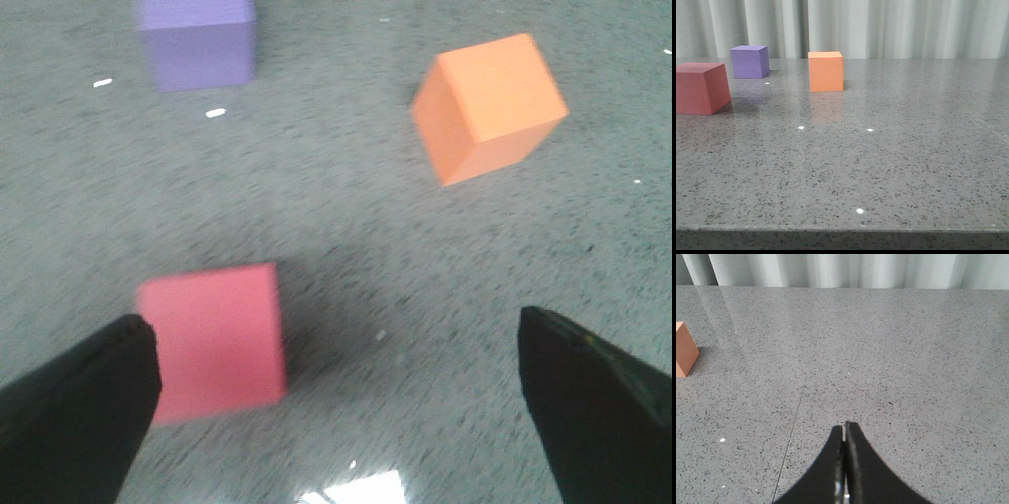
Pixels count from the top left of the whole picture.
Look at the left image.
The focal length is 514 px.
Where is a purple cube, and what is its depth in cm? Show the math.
Location: (199, 45)
Edges: (146, 45), (254, 45)
Span in the image = 254 - 146 = 108 px
Real span ≈ 6.1 cm
Distance = focal length * real span / span in the image = 514 * 6.1 / 108 = 29.0 cm
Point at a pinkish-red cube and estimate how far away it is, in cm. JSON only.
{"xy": [215, 339], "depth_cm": 23.3}
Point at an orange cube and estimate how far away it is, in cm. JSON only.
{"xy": [489, 104], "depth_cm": 29.3}
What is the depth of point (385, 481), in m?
0.279
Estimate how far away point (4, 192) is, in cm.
30.4
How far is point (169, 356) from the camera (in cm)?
22.9
